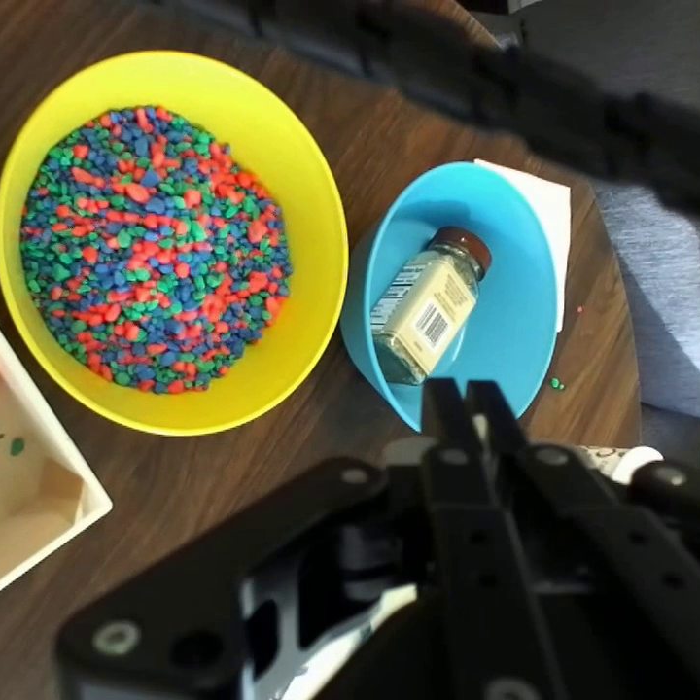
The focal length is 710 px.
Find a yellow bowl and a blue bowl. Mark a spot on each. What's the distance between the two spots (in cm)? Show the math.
Yellow bowl: pixel (316, 233), depth ≈ 38.8 cm
Blue bowl: pixel (518, 321), depth ≈ 50.4 cm
Difference in the image plane ≈ 14.7 cm
Depth difference = 50.4 - 38.8 = 11.6 cm
Distance = sqrt(difference in the image plane^2 + depth difference^2) = sqrt(14.7^2 + 11.6^2) = 18.7 cm
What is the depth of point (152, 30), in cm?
38.2
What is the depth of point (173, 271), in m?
0.340
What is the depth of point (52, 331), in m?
0.327
